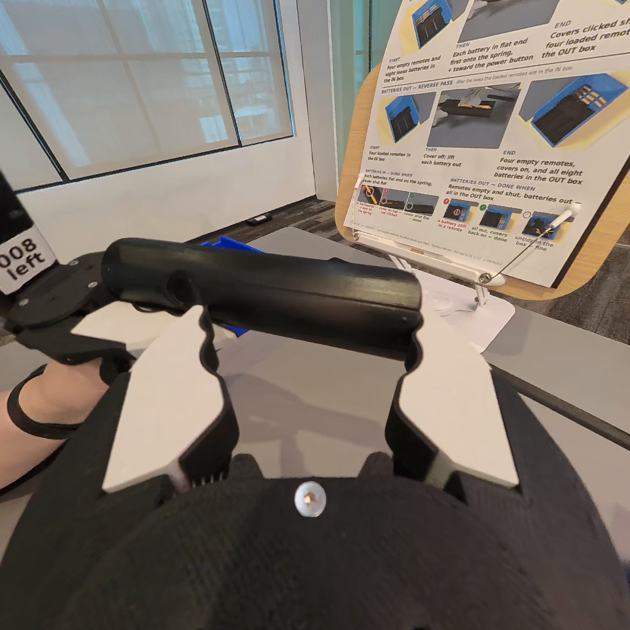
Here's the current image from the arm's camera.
From the camera, how far is the surface at [83, 159], in centimeters?

About 208 cm.

What's farther from the viewpoint: the remote near [272, 293] or the grey table near [306, 392]?

Probably the grey table.

How far off is the surface at [11, 69] from whoever took this picture, in centimeters?

Depth: 171 cm.

How far does the grey table near [306, 392] sit from the surface at [534, 85], in centimeters?

Around 41 cm, point to point.

What depth would a depth sensor at the camera report for the instruction board near [477, 153], in centimeters?

Roughly 29 cm.

Range to the surface at [508, 573], in centimeters?

The depth is 4 cm.

